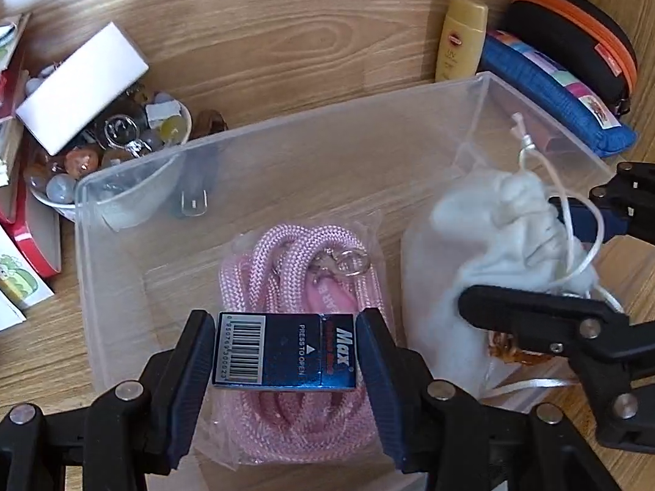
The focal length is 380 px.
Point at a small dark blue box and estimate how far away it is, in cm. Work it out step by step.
Pixel: (286, 350)
Edge pixels: (284, 391), (285, 313)
Size in pixels = √((285 − 284)² + (391 − 313)²) = 78 px
Actual size ≈ 2.5 cm
Distance from the camera = focal length × actual size ÷ size in pixels = 380 × 2.5 ÷ 78 = 12.2 cm
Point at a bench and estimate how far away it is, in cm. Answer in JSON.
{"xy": [43, 367], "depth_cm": 14.9}
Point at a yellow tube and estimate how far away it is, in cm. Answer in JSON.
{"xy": [460, 41], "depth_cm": 27.0}
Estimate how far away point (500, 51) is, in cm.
26.7
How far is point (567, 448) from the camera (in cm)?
5.5
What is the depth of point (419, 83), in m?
0.355
